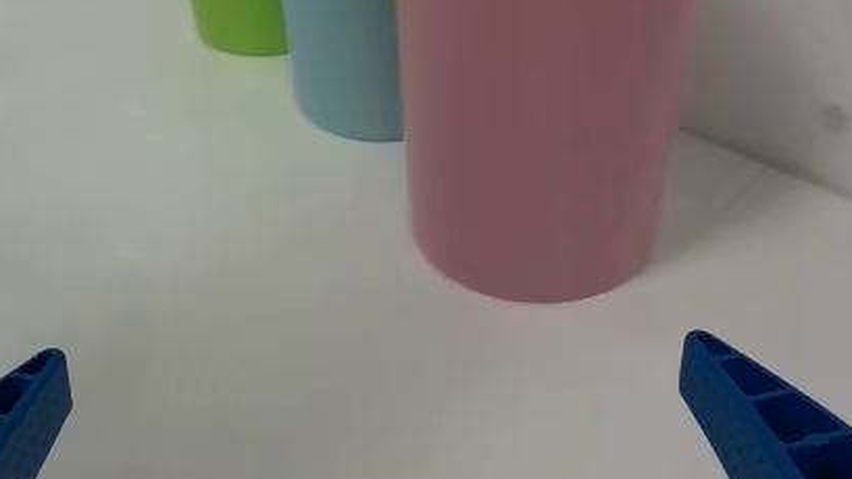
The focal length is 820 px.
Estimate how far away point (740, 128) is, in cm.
56.1
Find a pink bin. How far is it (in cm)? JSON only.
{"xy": [544, 23], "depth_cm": 36.0}
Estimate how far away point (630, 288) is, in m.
0.462
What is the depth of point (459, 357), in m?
0.427
